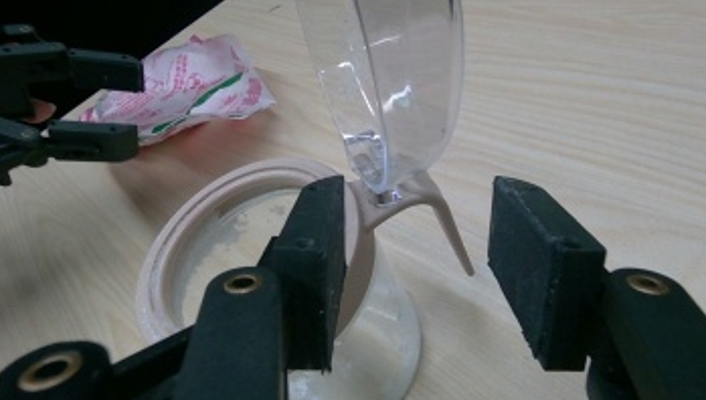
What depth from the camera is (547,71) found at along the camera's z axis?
0.284m

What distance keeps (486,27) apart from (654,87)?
0.138m

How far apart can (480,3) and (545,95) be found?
141 millimetres

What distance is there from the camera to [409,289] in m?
0.219

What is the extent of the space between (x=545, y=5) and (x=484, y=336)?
275 millimetres

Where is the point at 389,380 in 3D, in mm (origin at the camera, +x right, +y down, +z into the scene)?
(16, 79, 195)

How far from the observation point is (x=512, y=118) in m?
0.268

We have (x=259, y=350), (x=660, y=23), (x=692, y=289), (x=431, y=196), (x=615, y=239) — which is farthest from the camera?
(x=660, y=23)

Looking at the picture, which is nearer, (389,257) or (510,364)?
(510,364)

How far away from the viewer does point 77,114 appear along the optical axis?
18.79 inches

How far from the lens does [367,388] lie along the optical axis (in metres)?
0.196

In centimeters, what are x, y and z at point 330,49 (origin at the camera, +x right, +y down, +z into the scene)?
(-0.7, -4.8, 13.8)

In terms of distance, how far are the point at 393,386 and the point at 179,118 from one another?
239 millimetres

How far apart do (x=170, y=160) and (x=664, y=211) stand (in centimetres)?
34.0

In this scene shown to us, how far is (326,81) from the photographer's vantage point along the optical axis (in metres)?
0.141

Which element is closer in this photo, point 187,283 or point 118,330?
point 187,283

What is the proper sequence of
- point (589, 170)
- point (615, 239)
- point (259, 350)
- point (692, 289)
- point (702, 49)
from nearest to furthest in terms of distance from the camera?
point (259, 350)
point (692, 289)
point (615, 239)
point (589, 170)
point (702, 49)

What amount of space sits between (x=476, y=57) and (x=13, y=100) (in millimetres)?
298

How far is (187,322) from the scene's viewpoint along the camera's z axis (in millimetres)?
145

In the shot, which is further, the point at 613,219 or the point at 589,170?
the point at 589,170

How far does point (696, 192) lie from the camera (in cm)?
19.8

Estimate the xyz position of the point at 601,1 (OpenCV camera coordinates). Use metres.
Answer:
(0.188, -0.151, 0.314)

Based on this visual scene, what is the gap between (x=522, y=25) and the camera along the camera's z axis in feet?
1.071
